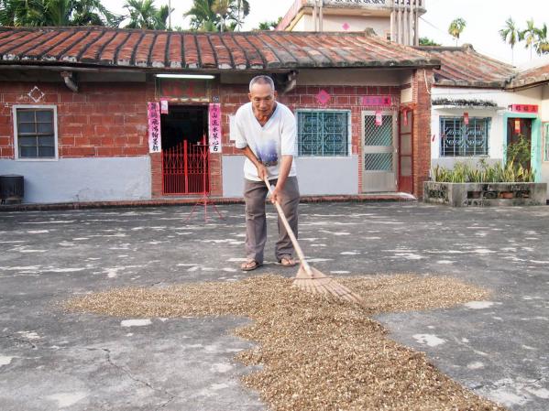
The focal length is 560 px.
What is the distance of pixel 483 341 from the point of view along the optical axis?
9.45 ft

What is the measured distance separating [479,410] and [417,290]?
6.12 feet

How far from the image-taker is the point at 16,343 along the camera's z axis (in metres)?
2.91

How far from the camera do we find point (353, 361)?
2.39 meters

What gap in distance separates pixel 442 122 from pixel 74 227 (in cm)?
861

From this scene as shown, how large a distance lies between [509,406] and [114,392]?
1.57 metres

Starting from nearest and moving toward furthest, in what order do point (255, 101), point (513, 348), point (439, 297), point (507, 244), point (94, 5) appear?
point (513, 348) < point (439, 297) < point (255, 101) < point (507, 244) < point (94, 5)

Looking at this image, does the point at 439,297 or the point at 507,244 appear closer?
the point at 439,297

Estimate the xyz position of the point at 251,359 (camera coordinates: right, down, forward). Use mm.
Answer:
(-108, 725, 2623)

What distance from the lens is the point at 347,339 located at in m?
2.73

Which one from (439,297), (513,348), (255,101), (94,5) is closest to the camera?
(513,348)

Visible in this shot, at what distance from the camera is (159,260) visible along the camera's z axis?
5.30 meters

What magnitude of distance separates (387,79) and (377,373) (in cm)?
1144

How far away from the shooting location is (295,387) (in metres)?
2.22

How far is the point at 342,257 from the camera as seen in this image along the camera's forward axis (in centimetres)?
536

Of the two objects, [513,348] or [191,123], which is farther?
[191,123]

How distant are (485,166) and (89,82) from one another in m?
8.91

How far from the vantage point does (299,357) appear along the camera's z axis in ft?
8.16

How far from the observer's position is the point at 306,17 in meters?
18.7

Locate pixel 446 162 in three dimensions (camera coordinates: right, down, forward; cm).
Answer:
(401, -100, 1295)

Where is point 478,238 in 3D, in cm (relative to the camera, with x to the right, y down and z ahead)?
(244, 39, 664)

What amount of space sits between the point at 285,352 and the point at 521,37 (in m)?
42.0

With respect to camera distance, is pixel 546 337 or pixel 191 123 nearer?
pixel 546 337
